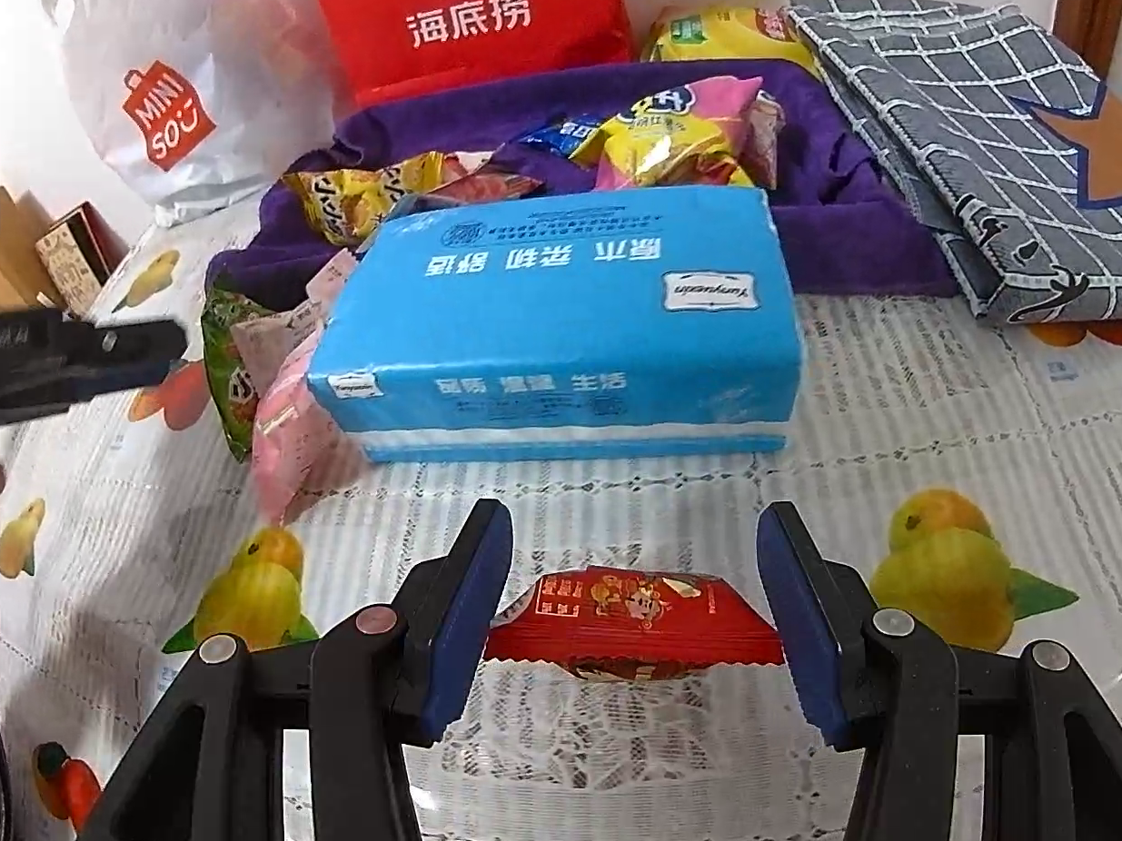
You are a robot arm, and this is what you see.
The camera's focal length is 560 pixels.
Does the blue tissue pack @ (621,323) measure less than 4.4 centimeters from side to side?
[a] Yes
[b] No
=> [b] No
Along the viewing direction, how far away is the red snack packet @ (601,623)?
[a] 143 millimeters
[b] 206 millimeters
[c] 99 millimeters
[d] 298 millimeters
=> [c] 99 millimeters
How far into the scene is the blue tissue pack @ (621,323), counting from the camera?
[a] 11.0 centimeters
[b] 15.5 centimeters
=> [b] 15.5 centimeters
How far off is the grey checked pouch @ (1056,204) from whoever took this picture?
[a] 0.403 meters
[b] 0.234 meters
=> [b] 0.234 meters
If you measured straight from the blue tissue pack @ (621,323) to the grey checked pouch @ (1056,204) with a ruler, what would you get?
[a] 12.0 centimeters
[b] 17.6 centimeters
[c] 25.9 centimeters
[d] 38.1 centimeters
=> [c] 25.9 centimeters
